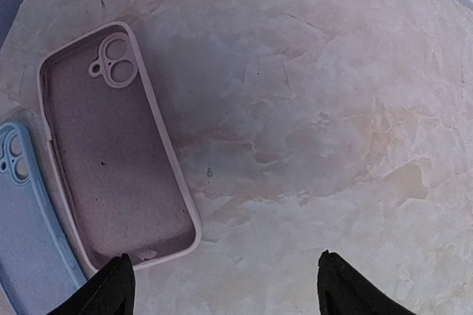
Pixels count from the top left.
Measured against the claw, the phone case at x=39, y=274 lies left.
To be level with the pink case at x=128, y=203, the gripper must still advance 6.1 centimetres.
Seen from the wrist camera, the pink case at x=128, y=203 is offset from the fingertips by 5.6 centimetres left.
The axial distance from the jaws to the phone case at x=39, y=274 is 2.6 centimetres.
